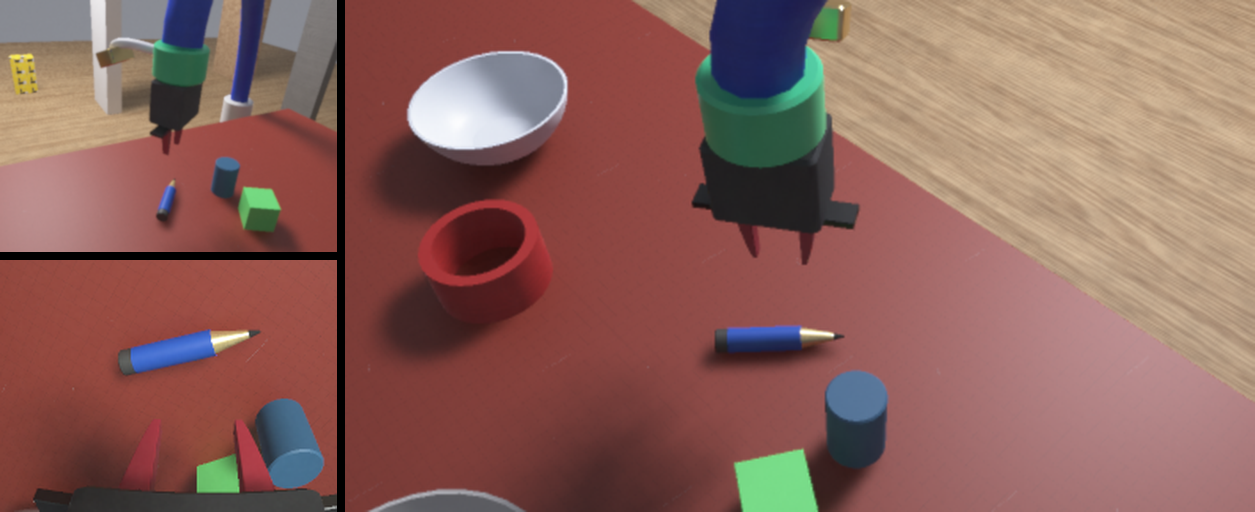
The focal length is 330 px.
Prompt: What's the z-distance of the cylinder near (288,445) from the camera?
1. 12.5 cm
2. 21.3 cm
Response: 2

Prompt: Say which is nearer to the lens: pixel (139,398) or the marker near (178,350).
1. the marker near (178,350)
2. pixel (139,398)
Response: 1

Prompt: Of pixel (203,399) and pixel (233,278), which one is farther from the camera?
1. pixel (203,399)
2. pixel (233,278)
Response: 1

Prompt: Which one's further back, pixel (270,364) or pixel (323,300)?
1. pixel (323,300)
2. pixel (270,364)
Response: 2

